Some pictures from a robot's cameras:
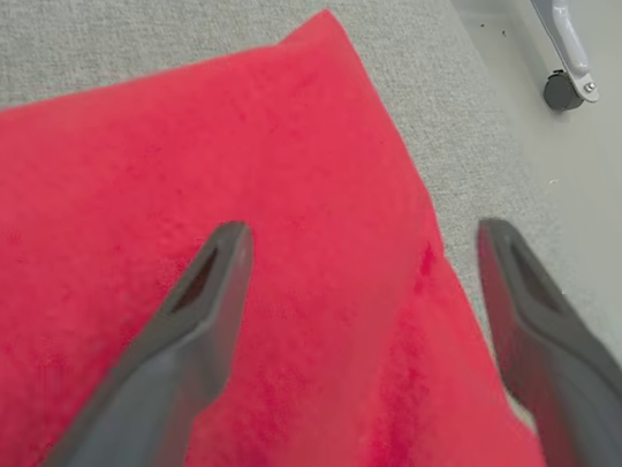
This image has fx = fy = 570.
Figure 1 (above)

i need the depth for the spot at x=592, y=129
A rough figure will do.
about 870 millimeters
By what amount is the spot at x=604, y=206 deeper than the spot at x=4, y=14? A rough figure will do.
about 612 millimeters
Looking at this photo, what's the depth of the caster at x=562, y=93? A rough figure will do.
about 862 millimeters
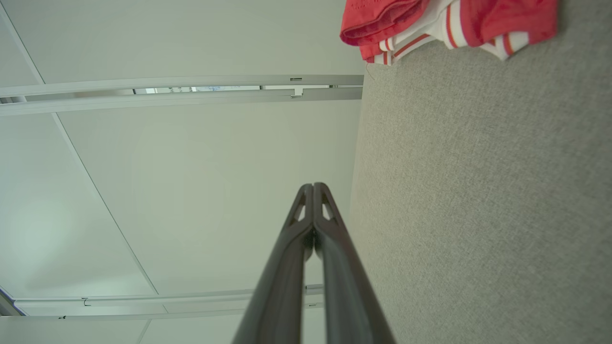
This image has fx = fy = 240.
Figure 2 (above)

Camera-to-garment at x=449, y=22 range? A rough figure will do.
about 147 millimeters
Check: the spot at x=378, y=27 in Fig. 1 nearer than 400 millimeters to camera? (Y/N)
Y
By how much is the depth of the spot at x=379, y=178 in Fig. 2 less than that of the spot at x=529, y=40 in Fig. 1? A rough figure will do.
590 millimeters
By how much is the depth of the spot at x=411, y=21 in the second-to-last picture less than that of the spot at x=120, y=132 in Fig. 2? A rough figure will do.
488 millimeters
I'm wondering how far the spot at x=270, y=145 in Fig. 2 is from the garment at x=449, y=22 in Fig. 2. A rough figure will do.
about 717 millimeters
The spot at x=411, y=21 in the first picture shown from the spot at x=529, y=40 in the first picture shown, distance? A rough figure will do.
about 757 millimeters
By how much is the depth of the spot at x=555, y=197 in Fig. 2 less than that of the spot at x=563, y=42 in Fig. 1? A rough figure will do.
730 millimeters
